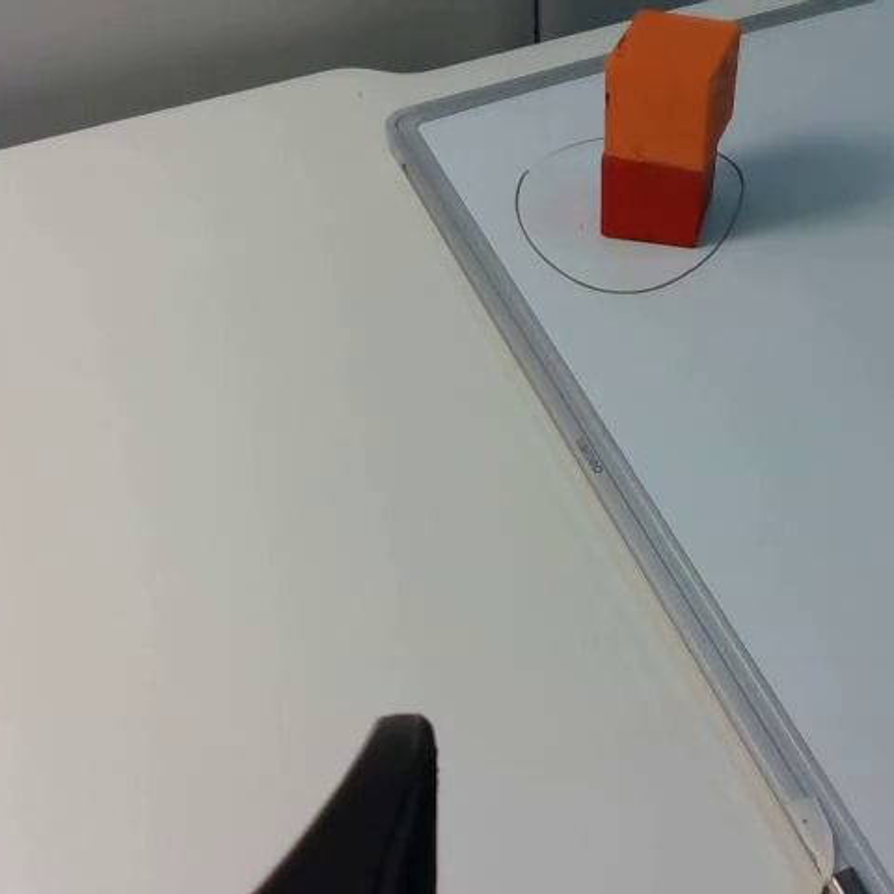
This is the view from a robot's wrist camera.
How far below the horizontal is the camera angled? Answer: 48°
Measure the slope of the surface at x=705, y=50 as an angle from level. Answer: 3°
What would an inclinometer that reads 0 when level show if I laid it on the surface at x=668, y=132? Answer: 86°
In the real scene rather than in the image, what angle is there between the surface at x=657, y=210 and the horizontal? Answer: 87°
